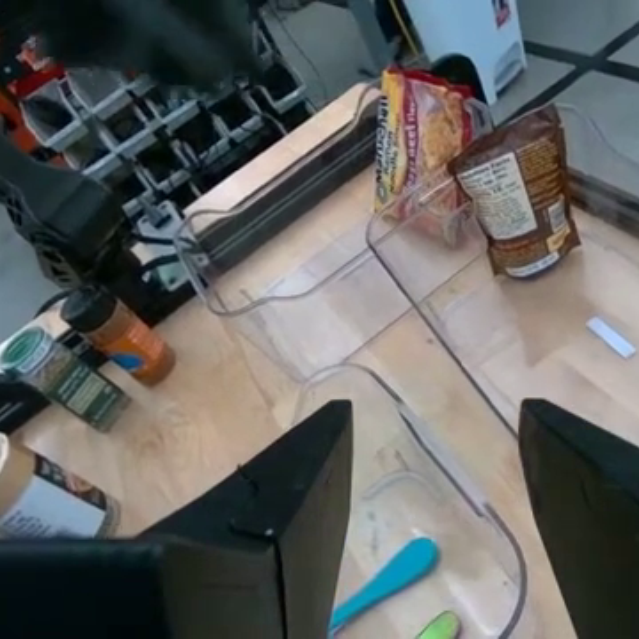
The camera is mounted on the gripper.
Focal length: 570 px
[request] The gripper must shift which way to line up with the brown food packet at (517,192), left or right?
A) right B) left
[reply] A
[request] How far apart are the jaw tips and the orange packet at (416,132)?
A) 121.4 centimeters B) 40.8 centimeters C) 209.5 centimeters D) 70.4 centimeters
[reply] B
[request] What is the remaining forward travel for the fingers to reach the brown food packet at (517,192)?
A) 30.0 centimeters B) 55.0 centimeters
[reply] A
